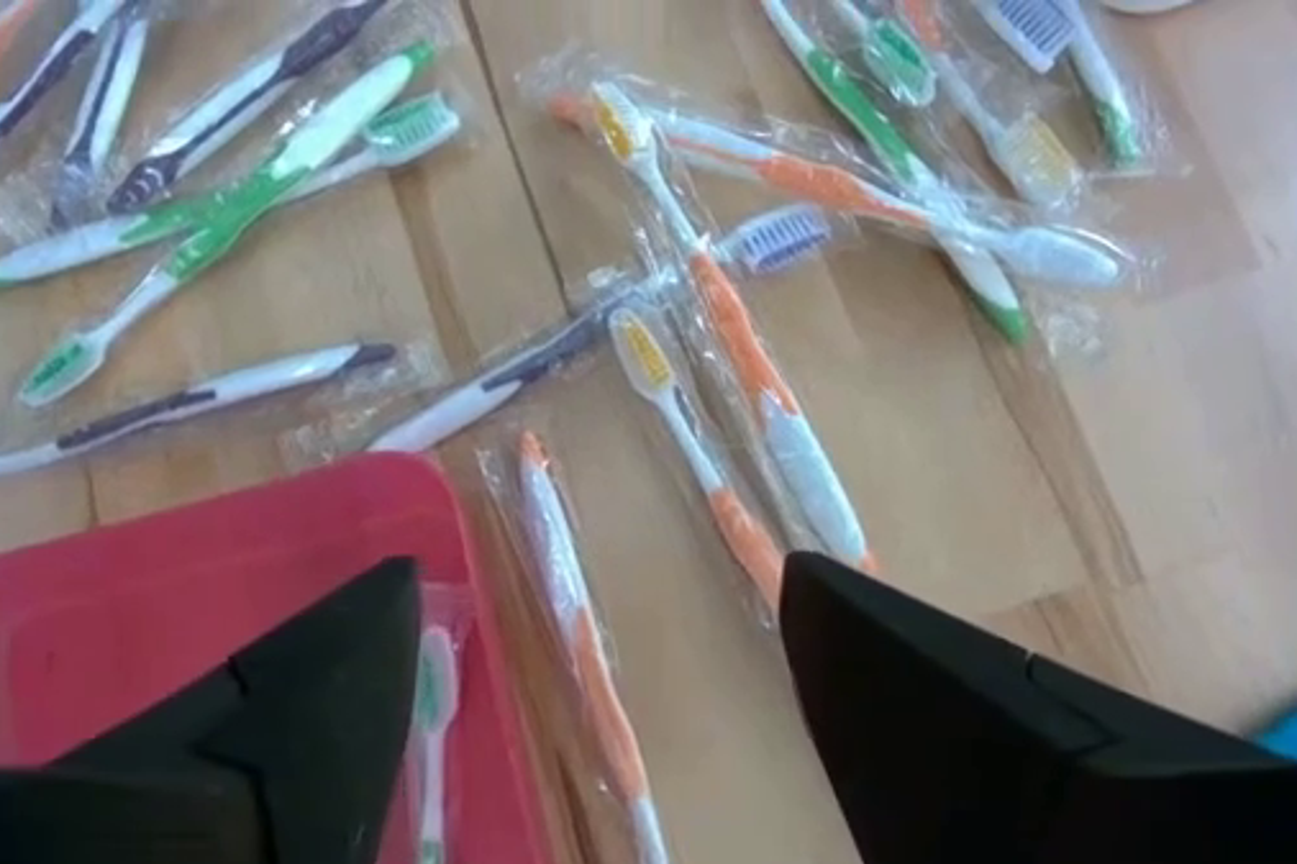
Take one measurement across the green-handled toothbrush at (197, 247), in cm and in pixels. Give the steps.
Actual span ≈ 18.5 cm
Edge pixels: (24, 404), (423, 43)
Span in the image = √((423 - 24)² + (404 - 43)²) = 538 px
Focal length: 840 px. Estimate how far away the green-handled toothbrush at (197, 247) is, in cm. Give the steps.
Distance from the camera = focal length × actual span / span in the image = 840 × 18.5 / 538 = 28.9 cm
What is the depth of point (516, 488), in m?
0.272
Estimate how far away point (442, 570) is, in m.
0.270
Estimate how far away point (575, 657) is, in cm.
26.0
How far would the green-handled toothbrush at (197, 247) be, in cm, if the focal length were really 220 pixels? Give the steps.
Distance from the camera = focal length × actual span / span in the image = 220 × 18.5 / 538 = 7.6 cm
